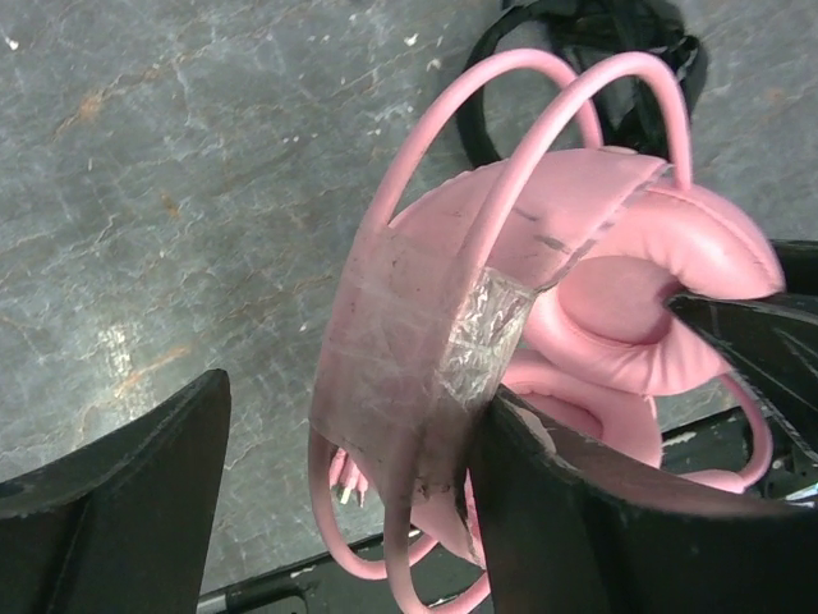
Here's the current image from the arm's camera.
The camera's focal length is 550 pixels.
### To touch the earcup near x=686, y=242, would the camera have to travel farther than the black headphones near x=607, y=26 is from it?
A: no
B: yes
A: no

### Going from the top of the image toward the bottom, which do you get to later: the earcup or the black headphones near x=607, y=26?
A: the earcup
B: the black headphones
A: the earcup

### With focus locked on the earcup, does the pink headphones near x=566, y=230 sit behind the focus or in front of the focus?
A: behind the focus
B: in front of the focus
B: in front of the focus

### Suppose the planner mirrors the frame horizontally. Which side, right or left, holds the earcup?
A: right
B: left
B: left

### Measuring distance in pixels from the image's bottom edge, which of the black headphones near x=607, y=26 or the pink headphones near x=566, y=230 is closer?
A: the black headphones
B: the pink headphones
B: the pink headphones

